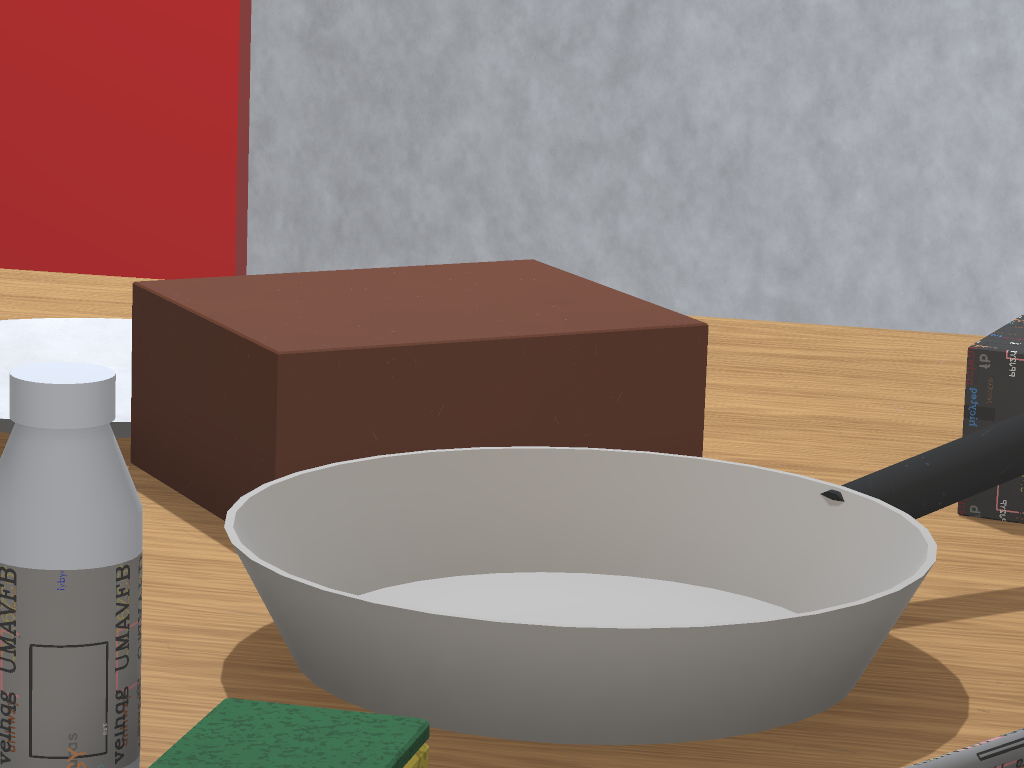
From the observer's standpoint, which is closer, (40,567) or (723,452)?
(40,567)

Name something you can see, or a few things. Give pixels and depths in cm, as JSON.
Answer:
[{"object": "bottle", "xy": [68, 576], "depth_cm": 95.7}]

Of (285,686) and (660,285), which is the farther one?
(660,285)

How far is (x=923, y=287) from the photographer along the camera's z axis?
4.55m

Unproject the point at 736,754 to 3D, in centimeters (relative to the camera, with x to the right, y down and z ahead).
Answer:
(7.0, 11.5, 105.9)

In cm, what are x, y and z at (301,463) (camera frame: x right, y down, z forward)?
(-7.9, 3.0, 127.3)

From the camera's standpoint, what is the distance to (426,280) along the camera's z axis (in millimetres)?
1413

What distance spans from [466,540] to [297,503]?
0.244 ft

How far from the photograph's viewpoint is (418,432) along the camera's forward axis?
4.241 feet

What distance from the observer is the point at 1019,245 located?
14.523 ft

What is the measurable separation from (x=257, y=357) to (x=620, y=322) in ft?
0.50

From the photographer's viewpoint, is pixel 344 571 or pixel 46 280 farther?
pixel 46 280

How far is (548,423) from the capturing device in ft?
4.33

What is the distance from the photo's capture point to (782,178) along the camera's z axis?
4.71m

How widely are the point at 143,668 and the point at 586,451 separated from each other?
21.3 cm

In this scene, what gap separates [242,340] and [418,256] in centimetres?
398.9

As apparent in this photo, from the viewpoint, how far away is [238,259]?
297.1cm

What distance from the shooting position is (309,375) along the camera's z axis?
126.7 centimetres
